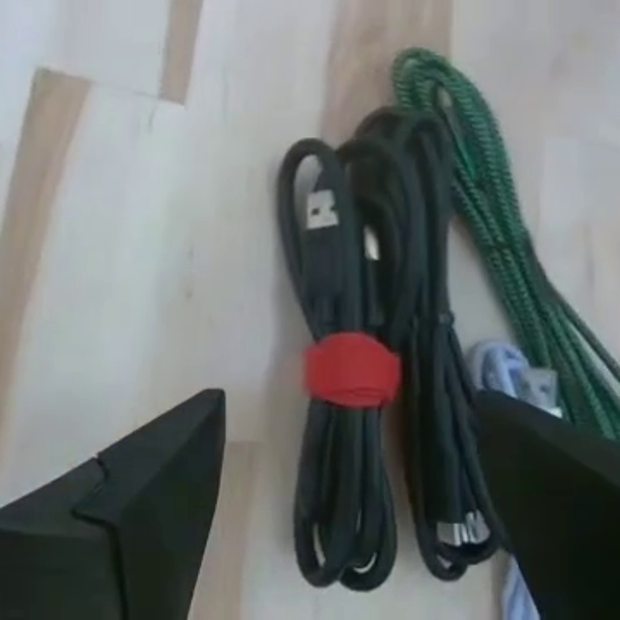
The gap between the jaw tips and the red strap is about 4 centimeters.
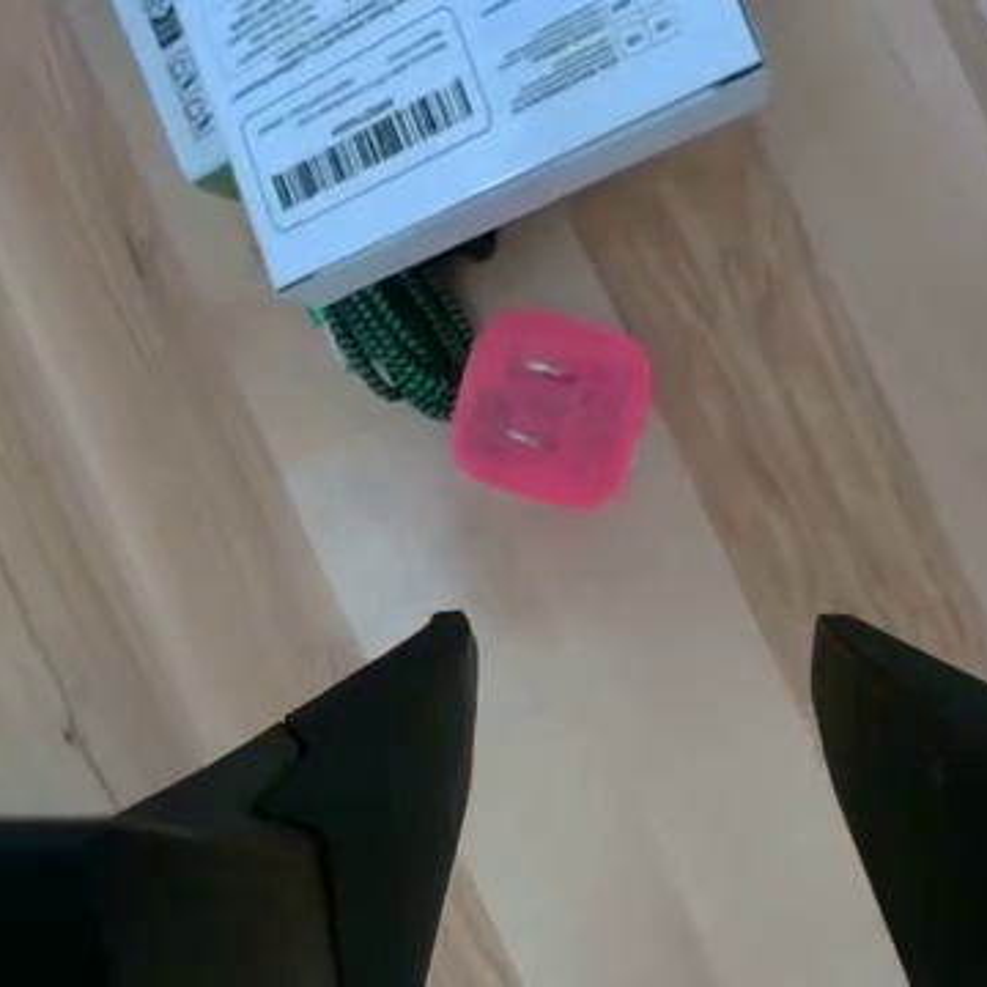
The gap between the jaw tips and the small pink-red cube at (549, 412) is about 7 centimeters.
